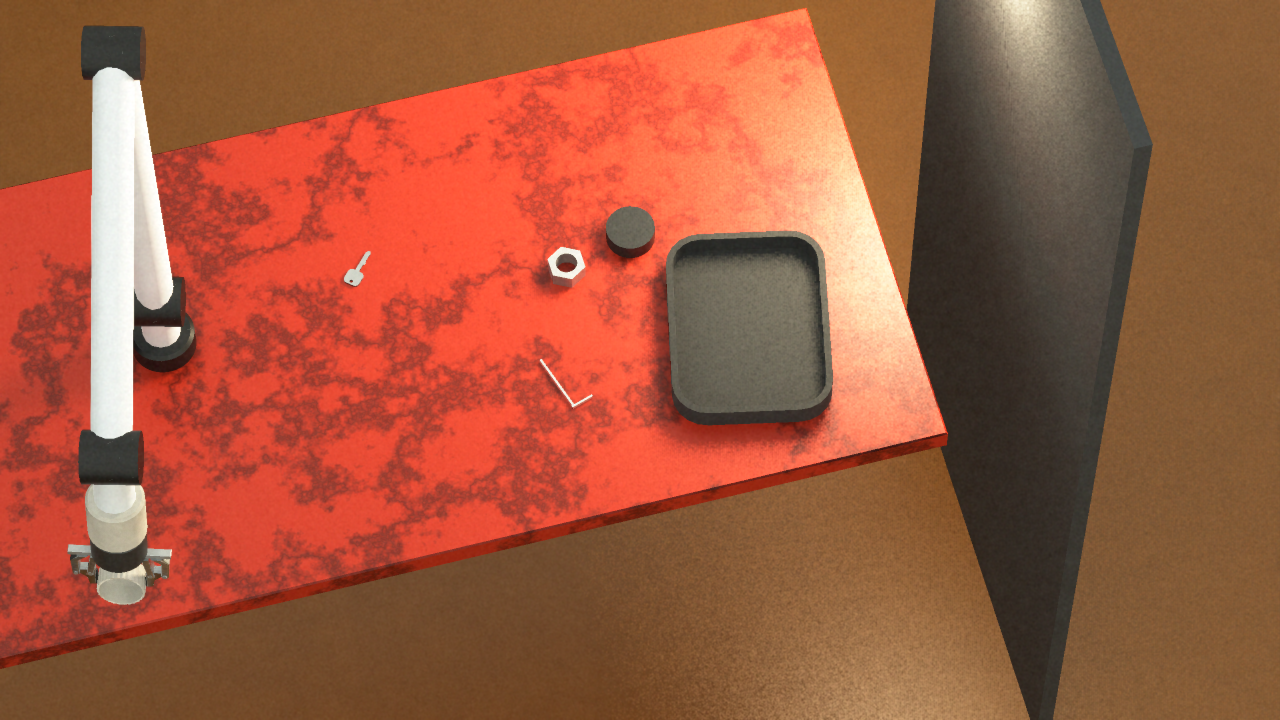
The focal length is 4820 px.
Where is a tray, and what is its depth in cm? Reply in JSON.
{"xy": [748, 328], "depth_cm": 546.9}
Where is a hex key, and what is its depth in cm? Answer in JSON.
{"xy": [561, 389], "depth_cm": 543.1}
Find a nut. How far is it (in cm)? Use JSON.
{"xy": [566, 276], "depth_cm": 548.2}
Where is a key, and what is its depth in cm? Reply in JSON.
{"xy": [356, 273], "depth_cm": 550.5}
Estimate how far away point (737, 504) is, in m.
6.378
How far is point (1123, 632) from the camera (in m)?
6.286
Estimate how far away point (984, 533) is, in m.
6.244
